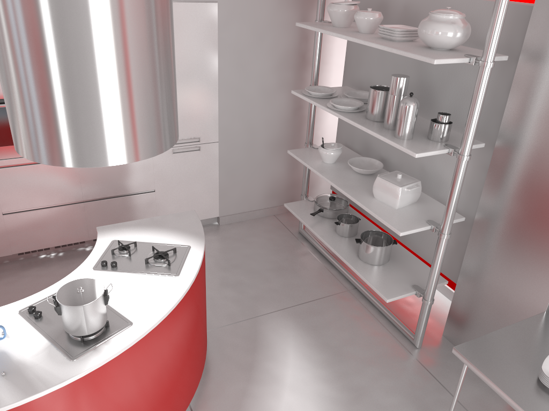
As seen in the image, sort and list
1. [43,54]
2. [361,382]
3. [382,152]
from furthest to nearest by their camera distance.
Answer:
[382,152]
[361,382]
[43,54]

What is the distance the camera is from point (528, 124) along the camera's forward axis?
255 centimetres

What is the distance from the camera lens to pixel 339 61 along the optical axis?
4489mm

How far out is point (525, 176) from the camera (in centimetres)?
262

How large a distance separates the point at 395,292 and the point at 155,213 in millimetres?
2275

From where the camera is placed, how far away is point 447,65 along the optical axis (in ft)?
10.1

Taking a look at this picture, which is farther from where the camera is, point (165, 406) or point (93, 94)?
point (165, 406)

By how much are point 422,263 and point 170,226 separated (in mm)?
1860

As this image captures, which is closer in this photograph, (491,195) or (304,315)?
(491,195)

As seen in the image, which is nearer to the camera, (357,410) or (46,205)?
(357,410)

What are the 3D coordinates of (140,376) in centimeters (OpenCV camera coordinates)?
(-60, 77, 213)

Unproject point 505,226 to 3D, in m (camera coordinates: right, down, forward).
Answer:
(1.36, 0.12, 2.79)

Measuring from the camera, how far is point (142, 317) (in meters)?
2.16

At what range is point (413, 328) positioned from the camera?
3.48m

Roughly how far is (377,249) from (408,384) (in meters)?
0.91

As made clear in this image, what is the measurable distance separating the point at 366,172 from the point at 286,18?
5.11 feet

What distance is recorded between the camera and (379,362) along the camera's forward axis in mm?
3172

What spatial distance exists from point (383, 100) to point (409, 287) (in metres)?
1.27

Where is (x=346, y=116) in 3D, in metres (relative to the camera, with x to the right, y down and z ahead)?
(0.48, -0.60, 3.21)

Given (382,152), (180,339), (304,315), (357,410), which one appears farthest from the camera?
(382,152)

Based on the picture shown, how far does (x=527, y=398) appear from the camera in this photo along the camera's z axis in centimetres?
210

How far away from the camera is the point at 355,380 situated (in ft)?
9.90

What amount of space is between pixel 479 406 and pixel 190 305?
73.7 inches
